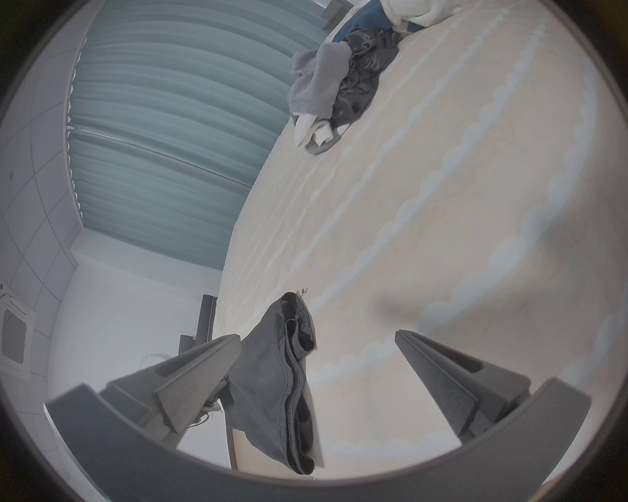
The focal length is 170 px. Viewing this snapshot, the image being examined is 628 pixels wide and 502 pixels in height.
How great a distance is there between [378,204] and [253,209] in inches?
30.36

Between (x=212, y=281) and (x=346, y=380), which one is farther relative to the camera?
(x=212, y=281)

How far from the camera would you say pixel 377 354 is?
0.114 metres

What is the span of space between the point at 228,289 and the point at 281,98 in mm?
1435

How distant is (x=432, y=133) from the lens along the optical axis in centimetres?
11.6

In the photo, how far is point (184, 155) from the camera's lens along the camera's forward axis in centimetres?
121.1

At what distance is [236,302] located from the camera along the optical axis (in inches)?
22.46

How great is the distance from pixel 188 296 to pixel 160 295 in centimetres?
46.3

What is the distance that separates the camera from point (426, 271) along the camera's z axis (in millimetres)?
103

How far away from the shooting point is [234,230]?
4.749ft

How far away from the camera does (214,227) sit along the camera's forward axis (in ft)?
6.344

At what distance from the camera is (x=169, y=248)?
201.8 cm

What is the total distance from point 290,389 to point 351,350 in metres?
0.098

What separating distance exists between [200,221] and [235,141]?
1.078 m

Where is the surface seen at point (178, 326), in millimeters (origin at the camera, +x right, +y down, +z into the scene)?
(-1989, 1096, 1954)

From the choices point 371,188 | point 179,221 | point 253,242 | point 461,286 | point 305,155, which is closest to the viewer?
point 461,286

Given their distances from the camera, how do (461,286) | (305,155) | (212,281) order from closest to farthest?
(461,286), (305,155), (212,281)

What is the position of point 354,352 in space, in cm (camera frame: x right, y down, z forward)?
(3.5, 8.7, 13.1)

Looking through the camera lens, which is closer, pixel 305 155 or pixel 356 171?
pixel 356 171

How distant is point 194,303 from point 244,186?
1983mm

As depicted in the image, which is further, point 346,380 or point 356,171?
point 356,171

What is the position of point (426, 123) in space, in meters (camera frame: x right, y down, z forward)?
(0.110, -0.125, 0.123)

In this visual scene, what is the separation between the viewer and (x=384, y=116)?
175 millimetres
